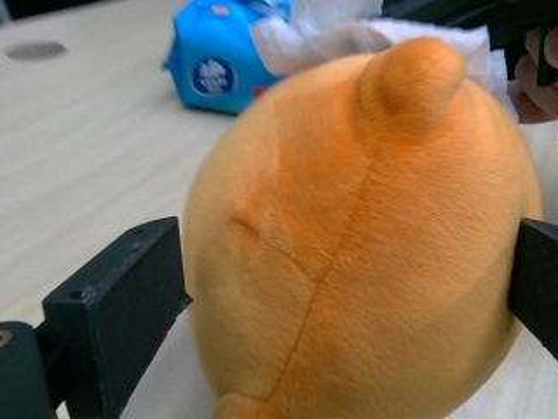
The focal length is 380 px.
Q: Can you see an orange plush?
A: Yes.
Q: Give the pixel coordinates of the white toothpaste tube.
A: I can't see the white toothpaste tube here.
